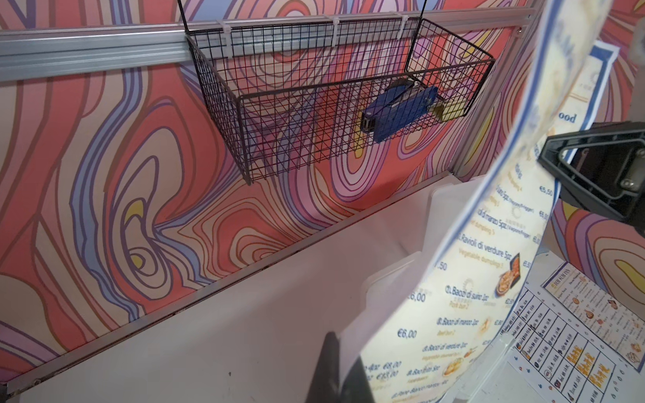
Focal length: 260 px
Query: In three-dimensional space, how far apart are the point at (67, 372) and the point at (337, 230)? In inches, please.
Result: 22.5 inches
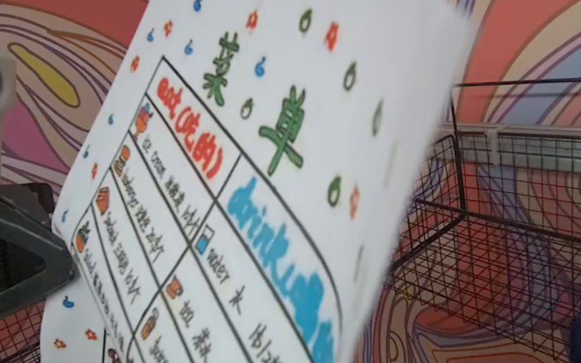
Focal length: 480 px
Query: In three-dimensional space, how far apart are the point at (107, 43) and the point at (229, 293)? In inches, please.
Result: 25.9 inches
